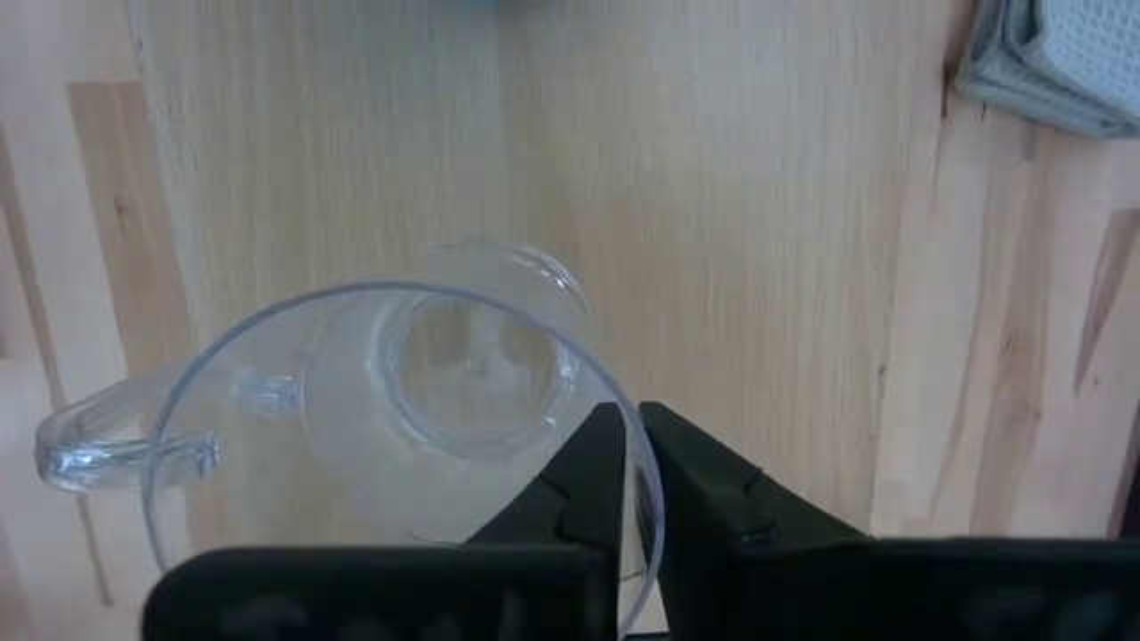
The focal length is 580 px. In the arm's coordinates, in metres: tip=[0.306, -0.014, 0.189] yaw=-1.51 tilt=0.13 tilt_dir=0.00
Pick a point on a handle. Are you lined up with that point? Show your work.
Handle: pixel (97, 419)
Going straight down, the gripper lands at: (589, 272)
Error right in the picture ≈ -0.266 m
Error up in the picture ≈ -0.078 m
Picture right, in the arm's axes = (cos(yaw), sin(yaw)) = (cos(-1.51), sin(-1.51)) = (0.061, -0.998)
Picture up, in the arm's axes = (-sin(yaw), cos(yaw)) = (0.998, 0.061)
Move = error right · picture right + error up · picture up = -0.266 · (0.061, -0.998) + (-0.078) · (0.998, 0.061) = (-0.094, 0.261) m
Target = tip + move = (0.306, -0.014) + (-0.094, 0.261) = (0.212, 0.247) m
Distance to move = √((-0.094)² + 0.261²) = 0.277 m
Lined up (within 0.02 m)? 0.277 ≥ 0.02, so no
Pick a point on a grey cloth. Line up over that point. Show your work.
Grey cloth: pixel (1051, 61)
Going straight down, the gripper lands at: (589, 272)
Error right in the picture ≈ 0.203 m
Error up in the picture ≈ 0.099 m
Picture right, in the arm's axes = (cos(yaw), sin(yaw)) = (cos(-1.51), sin(-1.51)) = (0.061, -0.998)
Picture up, in the arm's axes = (-sin(yaw), cos(yaw)) = (0.998, 0.061)
Move = error right · picture right + error up · picture up = 0.203 · (0.061, -0.998) + 0.099 · (0.998, 0.061) = (0.111, -0.197) m
Target = tip + move = (0.306, -0.014) + (0.111, -0.197) = (0.417, -0.211) m
Distance to move = √(0.111² + (-0.197)²) = 0.226 m
Already lined up (within 0.02 m)? 0.226 ≥ 0.02, so no
